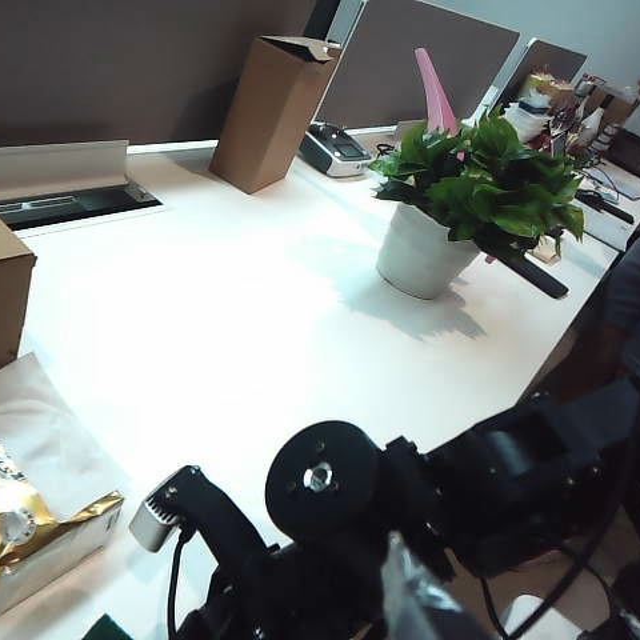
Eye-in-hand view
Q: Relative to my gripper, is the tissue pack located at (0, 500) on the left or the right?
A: left
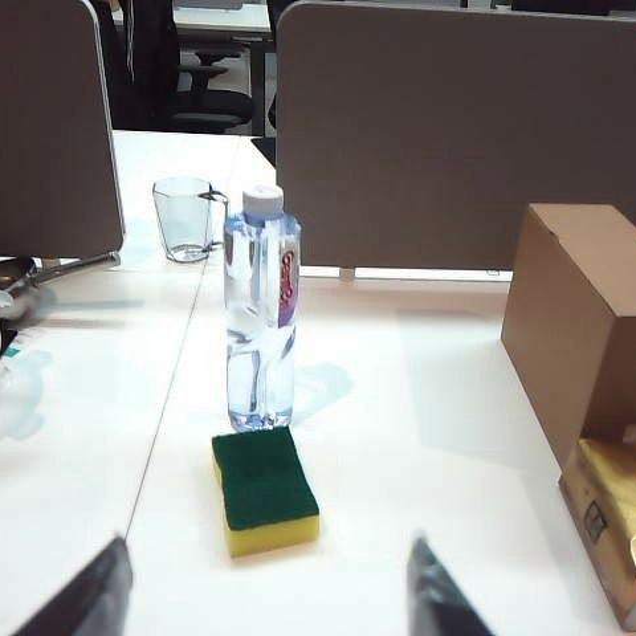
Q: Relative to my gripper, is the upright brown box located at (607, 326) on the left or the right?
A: right
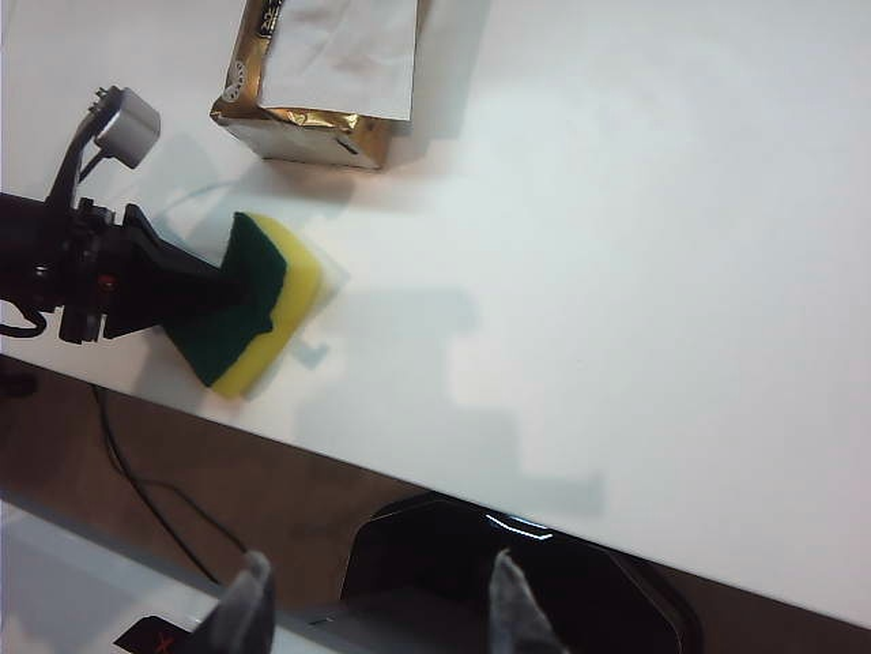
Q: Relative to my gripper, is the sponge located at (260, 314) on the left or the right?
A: left
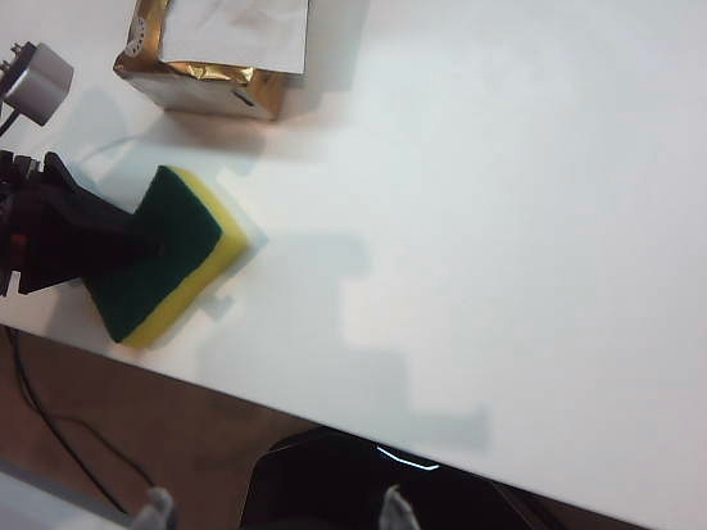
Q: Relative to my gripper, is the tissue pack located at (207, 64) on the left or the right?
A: left
